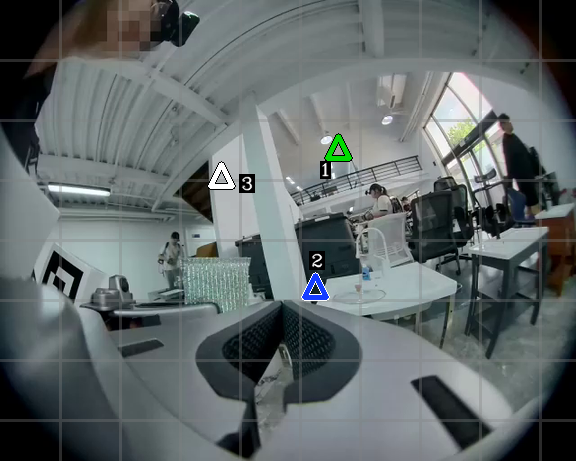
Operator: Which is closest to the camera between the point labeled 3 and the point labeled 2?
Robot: the point labeled 2
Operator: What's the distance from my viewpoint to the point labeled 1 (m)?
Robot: 5.13 metres
